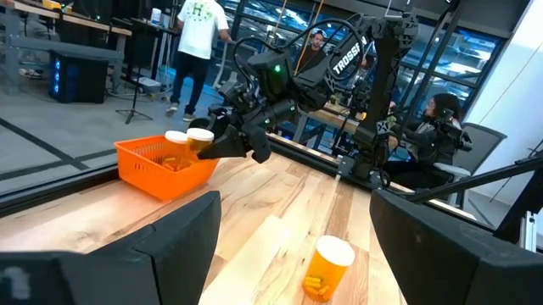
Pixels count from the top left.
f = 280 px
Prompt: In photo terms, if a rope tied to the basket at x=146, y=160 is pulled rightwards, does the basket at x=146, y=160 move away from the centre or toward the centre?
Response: toward the centre

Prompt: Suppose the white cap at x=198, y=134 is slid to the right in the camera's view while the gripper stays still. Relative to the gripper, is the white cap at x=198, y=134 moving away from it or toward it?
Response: toward it

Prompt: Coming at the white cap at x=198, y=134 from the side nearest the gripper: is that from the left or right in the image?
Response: right

